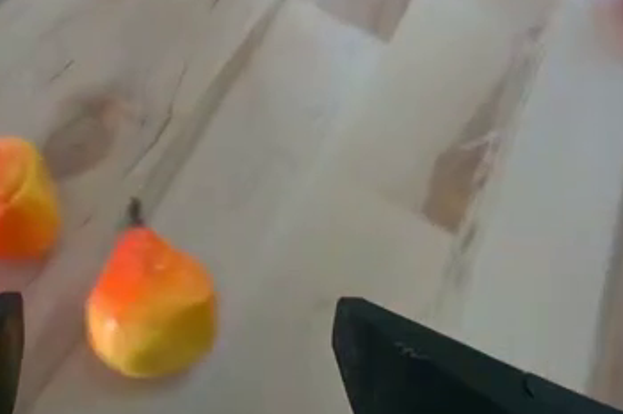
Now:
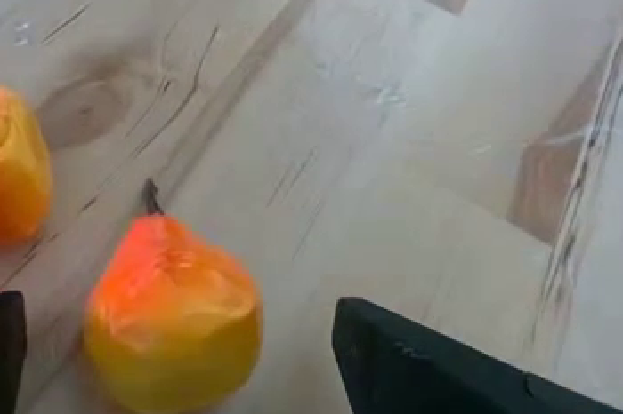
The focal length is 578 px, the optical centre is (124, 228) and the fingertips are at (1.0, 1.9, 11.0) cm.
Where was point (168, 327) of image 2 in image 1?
[149, 312]
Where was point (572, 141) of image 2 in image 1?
[478, 146]
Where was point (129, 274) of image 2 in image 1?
[119, 275]
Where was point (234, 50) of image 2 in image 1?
[199, 86]
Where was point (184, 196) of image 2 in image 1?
[161, 211]
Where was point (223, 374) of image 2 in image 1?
[191, 343]
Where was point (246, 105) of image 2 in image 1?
[210, 133]
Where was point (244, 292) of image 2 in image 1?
[204, 284]
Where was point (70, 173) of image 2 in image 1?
[70, 197]
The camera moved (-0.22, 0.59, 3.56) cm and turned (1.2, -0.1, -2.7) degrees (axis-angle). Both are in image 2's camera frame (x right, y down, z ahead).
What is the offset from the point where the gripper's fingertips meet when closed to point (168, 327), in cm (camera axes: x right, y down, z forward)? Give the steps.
Match in image 1: (149, 312)
Lens distortion: small
With the camera's turn undone = (149, 312) rotated by (-1.2, 0.1, 2.7) degrees = (146, 326)
Disparity in x = 146 - 168 = -22 px
Pixels from centre = 146 - 124 = 22 px
Depth = (focal length * move right - pixels from centre * move ahead) / disparity = (578 * (-0.22) - 22 * 3.56) / (-22) = (-127.16 - 78.32) / (-22) = -205.48 / (-22) = 9.3 cm
Right of the camera = (x - centre x) * depth / focal length = (168 - 124) * 9.3 / 578 = 0.7 cm
Down from the camera = (y - centre y) * depth / focal length = (327 - 228) * 9.3 / 578 = 1.6 cm
From the fingertips = (right, down, depth) - fingertips = (0.7, 1.6, 9.3) - (1.0, 1.9, 11.0) = (-0.3, -0.3, -1.7) cm
Between the fingers? yes
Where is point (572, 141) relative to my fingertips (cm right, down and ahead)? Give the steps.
Match in image 1: (478, 146)
Lens distortion: small
With the camera's turn undone = (478, 146) rotated by (-1.2, 0.1, 2.7) degrees = (482, 175)
Disparity in x = 482 - 572 = -90 px
Pixels from centre = 482 - 124 = 358 px
Depth = (focal length * move right - pixels from centre * move ahead) / disparity = (578 * (-0.22) - 358 * 3.56) / (-90) = (-127.16 - 1274.48) / (-90) = -1401.64 / (-90) = 15.6 cm
Right of the camera ≈ 12.3 cm
Down from the camera ≈ -2.4 cm
From the fingertips = (right, down, depth) - fingertips = (12.3, -2.4, 15.6) - (1.0, 1.9, 11.0) = (11.3, -4.3, 4.6) cm
Between the fingers? no
